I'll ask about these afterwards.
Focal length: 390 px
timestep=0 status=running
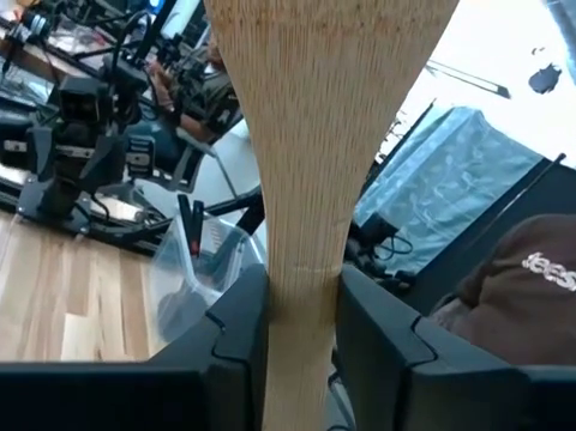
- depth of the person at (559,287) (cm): 65
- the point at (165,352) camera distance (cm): 6
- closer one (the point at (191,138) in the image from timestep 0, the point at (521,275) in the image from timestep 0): point at (521,275) in the image from timestep 0
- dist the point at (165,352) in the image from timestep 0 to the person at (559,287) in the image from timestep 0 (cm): 75
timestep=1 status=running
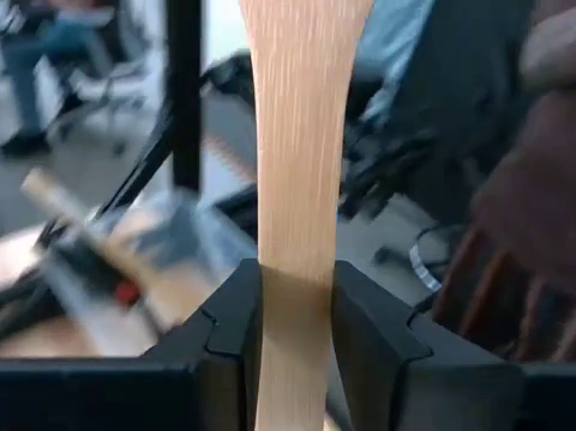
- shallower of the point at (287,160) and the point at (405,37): point at (287,160)
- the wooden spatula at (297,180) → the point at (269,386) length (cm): 6
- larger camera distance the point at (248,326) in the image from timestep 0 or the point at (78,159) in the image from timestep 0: point at (78,159) in the image from timestep 0
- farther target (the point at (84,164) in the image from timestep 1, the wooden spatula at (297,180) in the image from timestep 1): point at (84,164) in the image from timestep 1
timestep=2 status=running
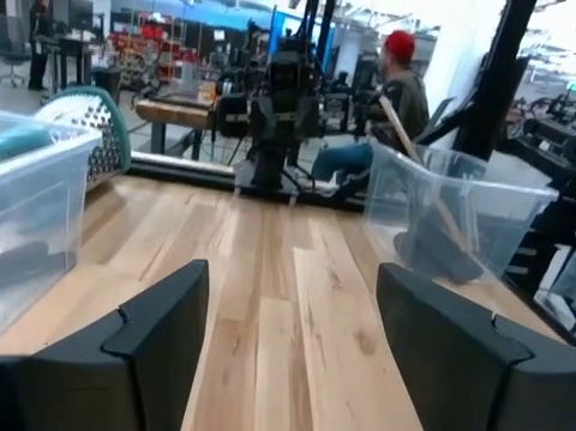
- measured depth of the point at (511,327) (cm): 7
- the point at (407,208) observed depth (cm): 57
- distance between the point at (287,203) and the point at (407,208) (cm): 26
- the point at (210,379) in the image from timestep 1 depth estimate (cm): 5
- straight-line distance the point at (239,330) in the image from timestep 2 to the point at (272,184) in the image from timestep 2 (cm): 42
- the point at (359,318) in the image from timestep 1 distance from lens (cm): 8
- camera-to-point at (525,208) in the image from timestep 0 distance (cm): 226
